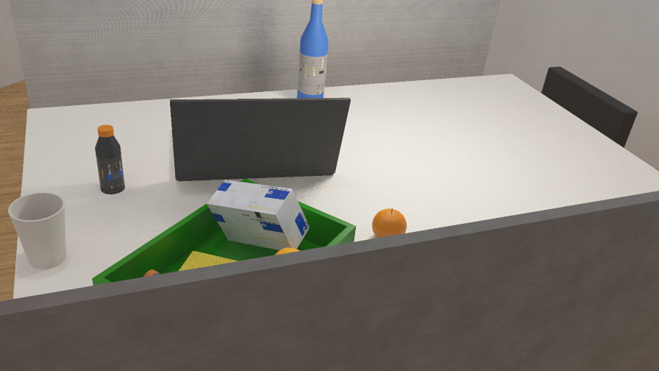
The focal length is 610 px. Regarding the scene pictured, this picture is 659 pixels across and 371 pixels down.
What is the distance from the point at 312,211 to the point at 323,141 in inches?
8.79

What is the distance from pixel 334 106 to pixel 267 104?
13.8 centimetres

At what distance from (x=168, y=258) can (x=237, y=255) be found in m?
0.13

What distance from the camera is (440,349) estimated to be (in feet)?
2.77

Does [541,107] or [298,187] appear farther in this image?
[541,107]

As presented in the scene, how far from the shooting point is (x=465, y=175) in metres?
1.46

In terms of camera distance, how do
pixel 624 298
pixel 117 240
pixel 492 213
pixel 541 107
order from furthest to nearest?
pixel 541 107 > pixel 492 213 > pixel 117 240 > pixel 624 298

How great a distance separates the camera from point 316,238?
3.857 feet

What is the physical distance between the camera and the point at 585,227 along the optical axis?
0.81 m

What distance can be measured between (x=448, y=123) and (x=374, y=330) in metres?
1.03

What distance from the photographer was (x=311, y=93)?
168.2 centimetres

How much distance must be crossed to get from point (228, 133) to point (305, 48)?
0.47 m

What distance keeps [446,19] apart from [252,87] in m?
0.70

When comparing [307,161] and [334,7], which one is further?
[334,7]

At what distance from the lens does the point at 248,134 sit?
126.4 centimetres

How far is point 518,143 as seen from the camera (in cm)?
163.2

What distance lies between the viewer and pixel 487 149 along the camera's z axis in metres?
1.59

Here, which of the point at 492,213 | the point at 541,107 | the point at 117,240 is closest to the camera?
the point at 117,240

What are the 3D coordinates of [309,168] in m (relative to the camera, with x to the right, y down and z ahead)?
(-0.046, -0.038, 1.380)

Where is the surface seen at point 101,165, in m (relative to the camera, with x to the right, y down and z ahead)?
(-0.464, -0.040, 1.236)

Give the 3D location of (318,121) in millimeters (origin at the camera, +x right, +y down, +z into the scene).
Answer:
(-24, -133, 1273)

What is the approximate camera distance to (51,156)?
137.7 centimetres
